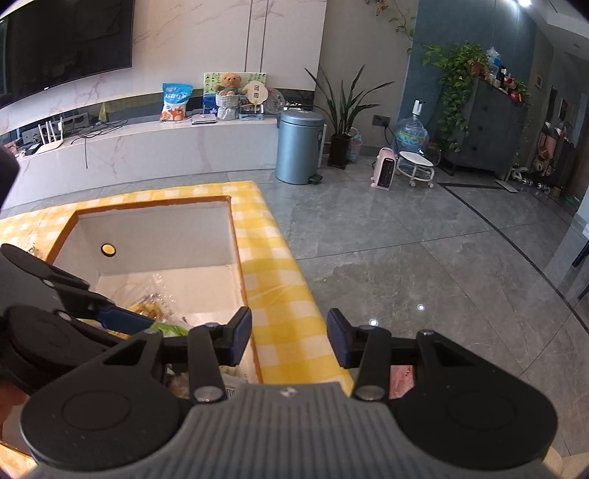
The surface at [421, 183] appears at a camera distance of 6.1 ft.
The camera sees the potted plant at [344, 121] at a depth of 5.5 ft.
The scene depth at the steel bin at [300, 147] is 4.7 ft.
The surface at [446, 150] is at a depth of 6.8 ft.
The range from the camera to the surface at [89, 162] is 4.0 ft.
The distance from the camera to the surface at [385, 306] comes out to 3.0 ft.
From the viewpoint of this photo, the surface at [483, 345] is 2.6 ft away.
